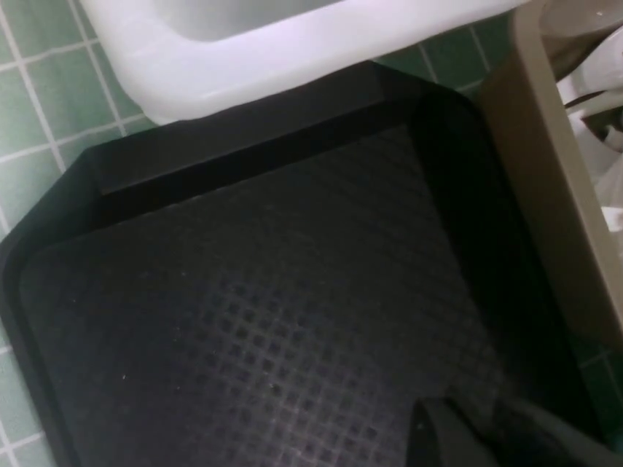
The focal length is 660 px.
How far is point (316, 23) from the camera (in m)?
0.252
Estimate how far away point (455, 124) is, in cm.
40.9
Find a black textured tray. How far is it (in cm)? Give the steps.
Position in the image: (224, 328)
Edge pixels: (38, 415), (526, 230)
Size in pixels = √((526 − 38)² + (415 − 230)²) = 522 px
Physical size ≈ 30.6 cm
Depth = focal length × physical size / size in pixels = 660 × 30.6 / 522 = 38.7 cm
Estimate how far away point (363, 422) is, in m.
0.387
